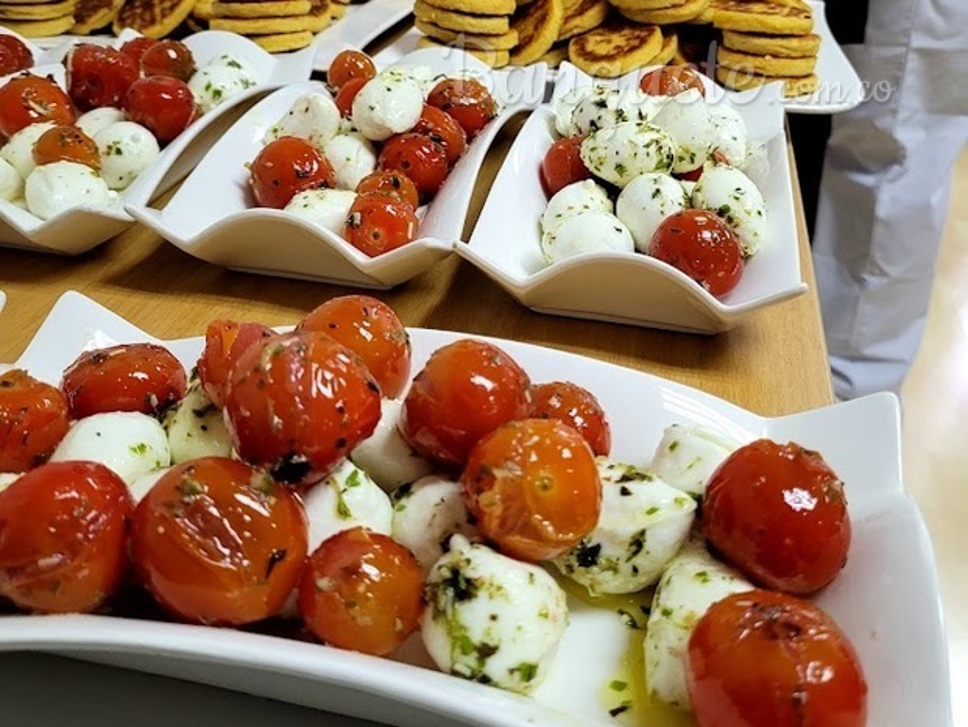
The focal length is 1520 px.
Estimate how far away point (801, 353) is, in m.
0.36
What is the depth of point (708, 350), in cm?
36.7
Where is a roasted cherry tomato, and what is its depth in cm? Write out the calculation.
Pixel: (219, 542)
Edges: (134, 521), (304, 562)
Size in pixels = sqrt((304 - 134)**2 + (562 - 521)**2) = 175 px
Physical size ~ 3.0 cm
Distance from the camera = focal length * physical size / size in pixels = 1520 * 3.0 / 175 = 26.1 cm
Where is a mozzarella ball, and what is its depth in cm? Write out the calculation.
Pixel: (491, 617)
Edges: (434, 563), (547, 670)
Size in pixels = sqrt((547 - 434)**2 + (670 - 563)**2) = 156 px
Physical size ~ 2.7 cm
Distance from the camera = focal length * physical size / size in pixels = 1520 * 2.7 / 156 = 26.3 cm
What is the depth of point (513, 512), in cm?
26.6
